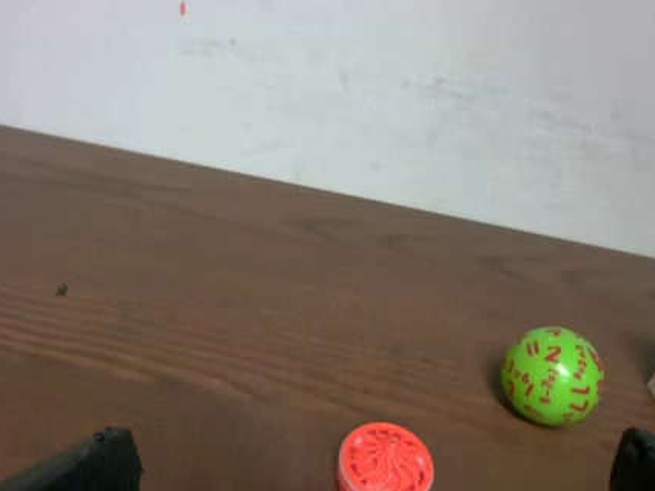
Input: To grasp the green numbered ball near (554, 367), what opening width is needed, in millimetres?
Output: 60 mm
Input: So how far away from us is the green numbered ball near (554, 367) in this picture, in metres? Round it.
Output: 0.32 m
